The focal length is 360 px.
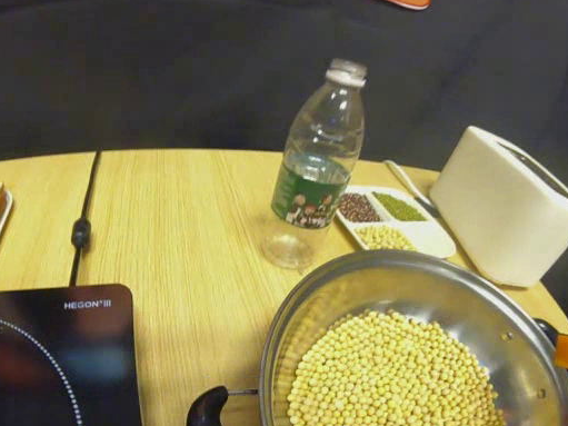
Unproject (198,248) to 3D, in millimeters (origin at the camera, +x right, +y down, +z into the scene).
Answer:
(-86, 39, 345)

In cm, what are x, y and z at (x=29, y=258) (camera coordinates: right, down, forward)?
(-24.9, 3.8, 28.0)

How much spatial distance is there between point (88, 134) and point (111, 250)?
0.278 m

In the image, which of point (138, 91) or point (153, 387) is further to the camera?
point (138, 91)

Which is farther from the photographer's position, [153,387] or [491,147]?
[491,147]

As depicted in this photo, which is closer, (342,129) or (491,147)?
(342,129)

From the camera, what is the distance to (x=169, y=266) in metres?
0.314

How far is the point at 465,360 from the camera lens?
0.272 m

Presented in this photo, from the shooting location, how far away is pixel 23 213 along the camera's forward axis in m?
0.334

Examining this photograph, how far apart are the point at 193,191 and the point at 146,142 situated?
0.166 metres

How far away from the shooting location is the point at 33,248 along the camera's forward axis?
29.1 cm

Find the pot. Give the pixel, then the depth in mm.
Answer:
(418,397), 232 mm

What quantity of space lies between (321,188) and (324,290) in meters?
0.102

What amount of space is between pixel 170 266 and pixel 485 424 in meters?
0.337

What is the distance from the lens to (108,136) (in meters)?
0.489

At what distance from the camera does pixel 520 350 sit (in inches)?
9.73

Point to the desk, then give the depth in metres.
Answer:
(190,225), 0.373 metres

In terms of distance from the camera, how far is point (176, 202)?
0.402 meters

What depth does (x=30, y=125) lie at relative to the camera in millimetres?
426
